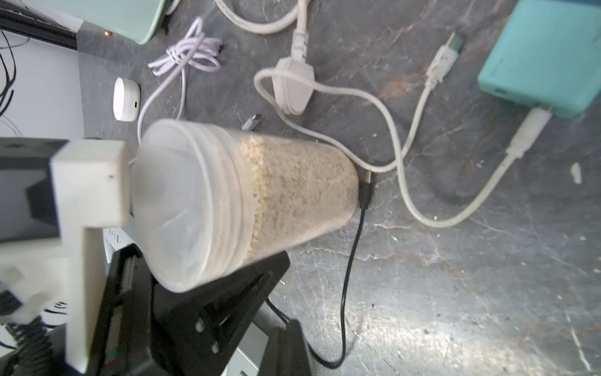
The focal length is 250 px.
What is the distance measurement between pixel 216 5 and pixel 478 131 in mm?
316

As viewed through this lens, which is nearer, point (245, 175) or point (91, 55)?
point (245, 175)

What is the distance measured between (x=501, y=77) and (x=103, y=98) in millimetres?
715

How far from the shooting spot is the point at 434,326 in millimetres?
163

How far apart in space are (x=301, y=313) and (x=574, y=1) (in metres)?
0.241

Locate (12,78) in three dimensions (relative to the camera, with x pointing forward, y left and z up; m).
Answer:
(0.555, 0.634, 0.225)

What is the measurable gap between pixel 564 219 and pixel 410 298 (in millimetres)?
94

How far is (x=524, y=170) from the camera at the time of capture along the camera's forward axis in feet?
0.465

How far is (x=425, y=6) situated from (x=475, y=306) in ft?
0.620

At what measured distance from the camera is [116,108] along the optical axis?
44.5 centimetres

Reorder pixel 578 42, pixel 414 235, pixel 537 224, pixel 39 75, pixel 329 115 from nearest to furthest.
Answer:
pixel 578 42
pixel 537 224
pixel 414 235
pixel 329 115
pixel 39 75

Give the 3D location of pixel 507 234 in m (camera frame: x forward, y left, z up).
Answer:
(0.145, -0.119, -0.025)

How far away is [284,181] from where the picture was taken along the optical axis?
0.414 ft

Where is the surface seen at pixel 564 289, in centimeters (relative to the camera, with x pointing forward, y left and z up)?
(13.0, -13.7, -4.9)

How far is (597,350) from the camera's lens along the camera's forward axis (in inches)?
4.81

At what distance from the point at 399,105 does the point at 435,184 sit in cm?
5.9

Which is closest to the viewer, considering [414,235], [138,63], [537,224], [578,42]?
[578,42]

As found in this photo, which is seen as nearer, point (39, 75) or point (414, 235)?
point (414, 235)

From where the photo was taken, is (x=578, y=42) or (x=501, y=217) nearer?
(x=578, y=42)

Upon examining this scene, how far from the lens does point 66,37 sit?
628mm

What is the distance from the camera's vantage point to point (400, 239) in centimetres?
17.9

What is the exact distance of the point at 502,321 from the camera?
5.66 inches

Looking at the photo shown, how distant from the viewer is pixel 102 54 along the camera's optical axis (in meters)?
0.561
